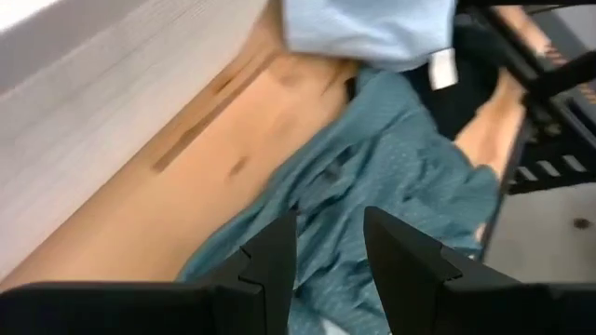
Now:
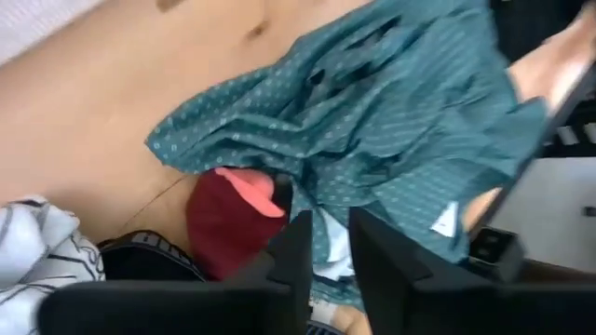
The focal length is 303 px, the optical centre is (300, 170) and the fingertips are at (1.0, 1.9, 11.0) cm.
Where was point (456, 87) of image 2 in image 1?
[411, 184]
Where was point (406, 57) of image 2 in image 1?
[363, 181]
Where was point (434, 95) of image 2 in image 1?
[393, 197]
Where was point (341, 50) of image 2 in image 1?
[309, 182]
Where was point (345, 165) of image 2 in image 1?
[332, 277]
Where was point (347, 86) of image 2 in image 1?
[321, 211]
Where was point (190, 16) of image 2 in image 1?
[179, 169]
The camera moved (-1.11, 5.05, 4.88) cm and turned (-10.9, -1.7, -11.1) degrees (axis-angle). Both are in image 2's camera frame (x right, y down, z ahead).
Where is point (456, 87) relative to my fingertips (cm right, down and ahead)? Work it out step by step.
In image 1: (411, 184)
Lens distortion: small
Corrected for the turn = (411, 184) rotated by (10.9, 1.7, 11.1) degrees = (422, 149)
Parallax in y = 149 - 87 = 62 px
Pixels from centre = 149 - 170 = -21 px
Depth = (focal length · move down - pixels from centre · move ahead) / parallax = (303 · 5.05 - (-21) · 4.88) / 62 = (1530.15 - (-102.48)) / 62 = 1632.63 / 62 = 26.3 cm
Right of the camera ≈ 13.7 cm
Down from the camera ≈ -7.2 cm
Offset = (right, down, depth) - fingertips = (13.7, -7.2, 26.3) - (1.0, 1.9, 11.0) = (12.7, -9.1, 15.3) cm
Between the fingers? no
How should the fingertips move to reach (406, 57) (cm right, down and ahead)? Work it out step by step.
In image 1: (363, 181)
Lens distortion: small
Corrected for the turn = (363, 181) rotated by (10.9, 1.7, 11.1) degrees = (375, 136)
Parallax in y = 136 - 57 = 79 px
Pixels from centre = 136 - 170 = -34 px
Depth = (focal length · move down - pixels from centre · move ahead) / parallax = (303 · 5.05 - (-34) · 4.88) / 79 = (1530.15 - (-165.92)) / 79 = 1696.07 / 79 = 21.5 cm
Right of the camera = (x - centre x) · depth / focal length = (406 - 300) · 21.5 / 303 = 7.5 cm
Down from the camera = (y - centre y) · depth / focal length = (57 - 170) · 21.5 / 303 = -8.0 cm
Offset = (right, down, depth) - fingertips = (7.5, -8.0, 21.5) - (1.0, 1.9, 11.0) = (6.5, -9.9, 10.5) cm
Between the fingers? no
